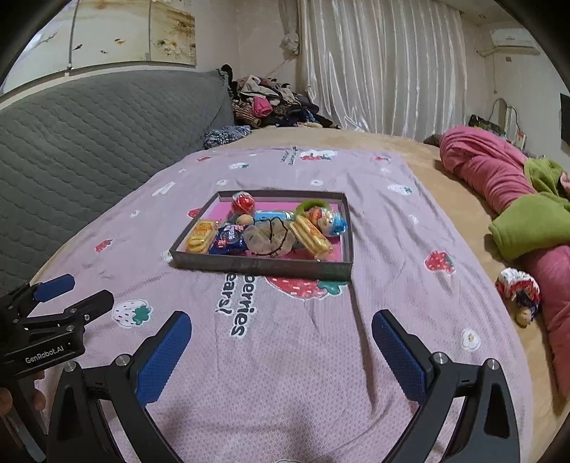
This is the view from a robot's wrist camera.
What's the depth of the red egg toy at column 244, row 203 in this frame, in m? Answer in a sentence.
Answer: The distance between the lens and the red egg toy at column 244, row 203 is 0.427 m.
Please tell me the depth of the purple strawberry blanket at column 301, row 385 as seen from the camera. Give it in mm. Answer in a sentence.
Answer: In this image, the depth of the purple strawberry blanket at column 301, row 385 is roughly 189 mm.
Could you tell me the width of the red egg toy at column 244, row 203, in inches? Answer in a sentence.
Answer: The red egg toy at column 244, row 203 is approximately 1.8 in in width.
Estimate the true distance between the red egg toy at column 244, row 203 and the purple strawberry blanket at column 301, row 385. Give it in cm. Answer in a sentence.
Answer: The distance of the red egg toy at column 244, row 203 from the purple strawberry blanket at column 301, row 385 is about 34.3 cm.
